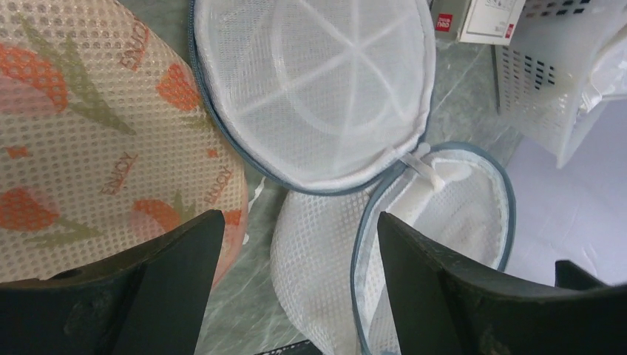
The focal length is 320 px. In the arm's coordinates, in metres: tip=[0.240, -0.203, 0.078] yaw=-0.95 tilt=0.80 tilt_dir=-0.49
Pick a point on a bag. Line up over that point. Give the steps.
Bag: pixel (296, 121)
Going straight down, the gripper lands at: (244, 177)
Offset right in the image ≈ 0.028 m
Offset up in the image ≈ 0.029 m
Image right, in the arm's axes = (cos(yaw), sin(yaw)) = (cos(-0.95), sin(-0.95)) = (0.582, -0.813)
Image up, in the arm's axes = (-sin(yaw), cos(yaw)) = (0.813, 0.582)
Move = offset right * image right + offset up * image up = 0.028 * (0.582, -0.813) + 0.029 * (0.813, 0.582) = (0.040, -0.006) m
Goal = tip + move = (0.240, -0.203) + (0.040, -0.006) = (0.280, -0.209) m
Distance to move = sqrt(0.040^2 + (-0.006)^2) = 0.040 m
Lined up before moving (within 0.02 m)? 0.040 >= 0.02, so no
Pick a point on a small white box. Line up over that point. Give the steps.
Small white box: pixel (473, 21)
Going straight down, the gripper lands at: (244, 177)
Offset right in the image ≈ 0.208 m
Offset up in the image ≈ 0.067 m
Image right, in the arm's axes = (cos(yaw), sin(yaw)) = (cos(-0.95), sin(-0.95)) = (0.582, -0.813)
Image up, in the arm's axes = (-sin(yaw), cos(yaw)) = (0.813, 0.582)
Move = offset right * image right + offset up * image up = 0.208 * (0.582, -0.813) + 0.067 * (0.813, 0.582) = (0.176, -0.130) m
Goal = tip + move = (0.240, -0.203) + (0.176, -0.130) = (0.416, -0.333) m
Distance to move = sqrt(0.176^2 + (-0.130)^2) = 0.219 m
Lined up before moving (within 0.02 m)? 0.219 >= 0.02, so no
